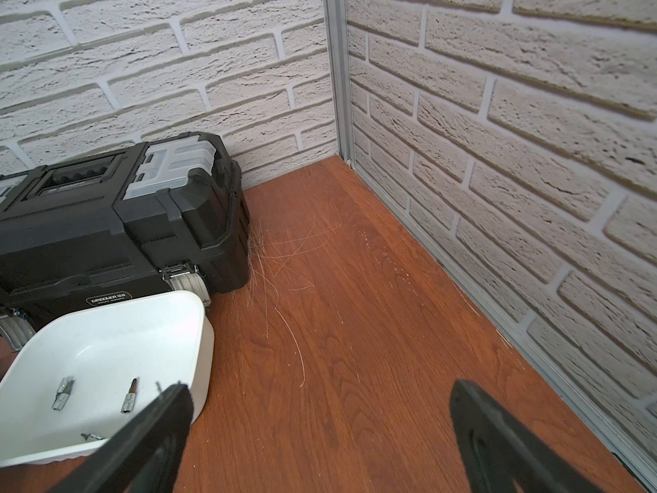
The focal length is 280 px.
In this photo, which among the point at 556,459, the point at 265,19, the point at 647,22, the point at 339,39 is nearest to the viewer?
the point at 556,459

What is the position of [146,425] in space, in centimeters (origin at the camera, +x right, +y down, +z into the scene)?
(-4.9, 4.5, 7.4)

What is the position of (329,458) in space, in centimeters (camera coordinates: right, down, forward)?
(0.0, 20.9, 29.5)

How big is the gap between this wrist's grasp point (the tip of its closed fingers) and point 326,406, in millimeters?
262

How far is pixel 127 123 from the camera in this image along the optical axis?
49.9cm

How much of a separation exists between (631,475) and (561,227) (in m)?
0.22

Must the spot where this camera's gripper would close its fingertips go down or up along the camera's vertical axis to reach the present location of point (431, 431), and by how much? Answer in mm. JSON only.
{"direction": "down", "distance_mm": 134}

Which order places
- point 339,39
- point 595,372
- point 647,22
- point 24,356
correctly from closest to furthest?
point 647,22
point 595,372
point 24,356
point 339,39

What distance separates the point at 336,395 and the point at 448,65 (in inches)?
15.41

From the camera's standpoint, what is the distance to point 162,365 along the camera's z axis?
14.76 inches

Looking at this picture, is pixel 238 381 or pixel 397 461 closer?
pixel 397 461

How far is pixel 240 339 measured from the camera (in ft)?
1.29

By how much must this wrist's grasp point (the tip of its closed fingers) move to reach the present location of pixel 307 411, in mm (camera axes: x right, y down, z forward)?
(-23, 130, 229)

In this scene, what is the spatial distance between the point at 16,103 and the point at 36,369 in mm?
392

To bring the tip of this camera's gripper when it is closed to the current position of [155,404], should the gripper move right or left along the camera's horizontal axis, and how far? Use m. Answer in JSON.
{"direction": "left", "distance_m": 0.051}

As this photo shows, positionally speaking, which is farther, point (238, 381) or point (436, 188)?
point (436, 188)

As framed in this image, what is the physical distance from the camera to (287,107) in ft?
1.92

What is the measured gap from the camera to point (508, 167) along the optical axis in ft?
1.01

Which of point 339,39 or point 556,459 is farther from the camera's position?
point 339,39

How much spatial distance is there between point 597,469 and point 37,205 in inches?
26.79

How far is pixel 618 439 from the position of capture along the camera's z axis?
30.9cm

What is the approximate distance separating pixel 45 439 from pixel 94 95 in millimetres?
481

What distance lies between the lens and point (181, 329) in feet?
1.30

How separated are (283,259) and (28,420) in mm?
371

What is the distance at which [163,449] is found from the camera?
0.265ft

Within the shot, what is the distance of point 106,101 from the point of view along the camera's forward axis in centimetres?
47.0

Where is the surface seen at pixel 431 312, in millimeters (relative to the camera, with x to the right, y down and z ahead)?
(141, 84, 382)
